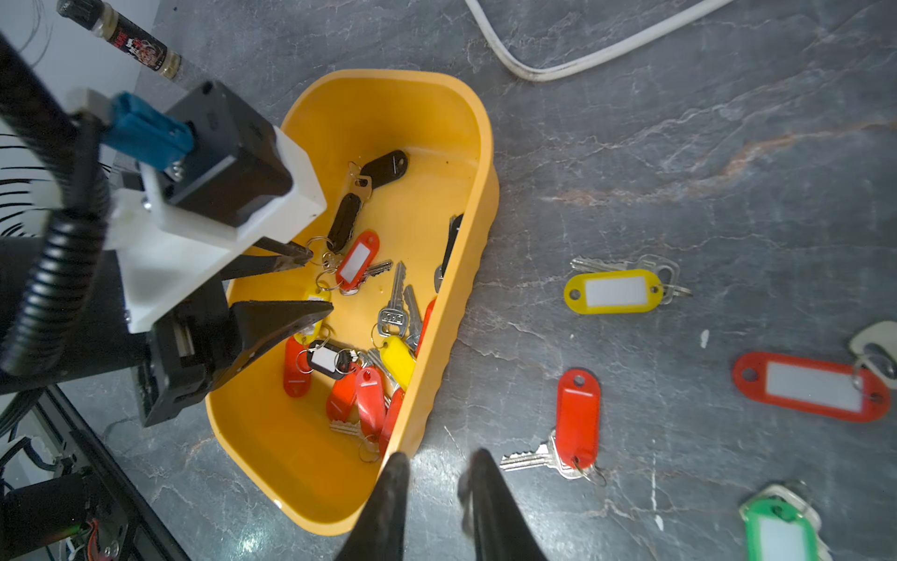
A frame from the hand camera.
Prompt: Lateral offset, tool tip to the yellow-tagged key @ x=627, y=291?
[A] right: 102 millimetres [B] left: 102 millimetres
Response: A

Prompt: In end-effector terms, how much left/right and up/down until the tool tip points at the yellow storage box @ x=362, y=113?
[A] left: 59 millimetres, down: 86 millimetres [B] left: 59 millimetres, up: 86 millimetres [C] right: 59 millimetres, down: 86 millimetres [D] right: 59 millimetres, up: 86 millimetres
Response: B

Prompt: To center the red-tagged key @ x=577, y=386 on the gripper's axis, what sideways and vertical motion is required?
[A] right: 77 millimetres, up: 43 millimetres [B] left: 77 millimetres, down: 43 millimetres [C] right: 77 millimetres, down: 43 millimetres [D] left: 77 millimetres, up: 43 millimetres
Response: C

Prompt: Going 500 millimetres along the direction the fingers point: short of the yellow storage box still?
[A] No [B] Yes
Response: A

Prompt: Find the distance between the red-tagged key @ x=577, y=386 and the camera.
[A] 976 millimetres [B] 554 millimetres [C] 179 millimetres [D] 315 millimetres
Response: C

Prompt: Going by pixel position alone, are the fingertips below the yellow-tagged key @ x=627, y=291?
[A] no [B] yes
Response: B

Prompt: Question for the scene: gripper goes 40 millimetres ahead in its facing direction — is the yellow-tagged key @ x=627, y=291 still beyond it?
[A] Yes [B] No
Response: A

